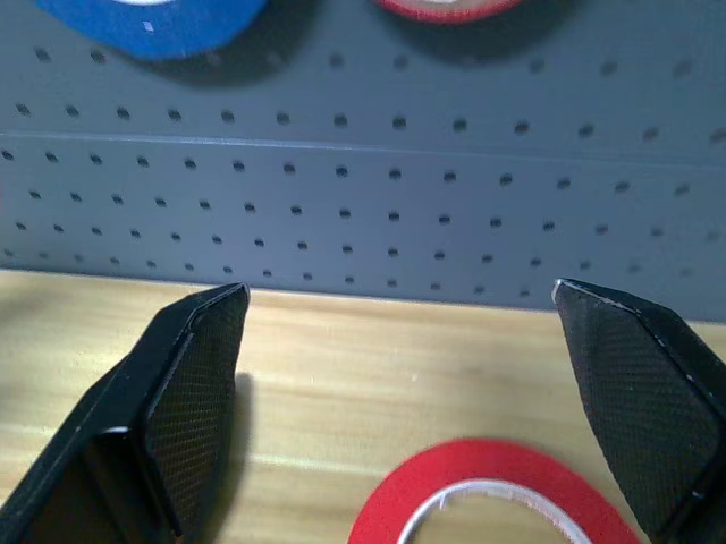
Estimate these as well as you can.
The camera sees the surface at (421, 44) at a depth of 167 millimeters.
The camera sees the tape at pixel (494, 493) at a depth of 180 millimeters.
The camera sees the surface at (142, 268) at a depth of 282 millimeters.
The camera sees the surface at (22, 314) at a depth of 263 millimeters.
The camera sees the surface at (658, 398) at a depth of 67 millimeters.
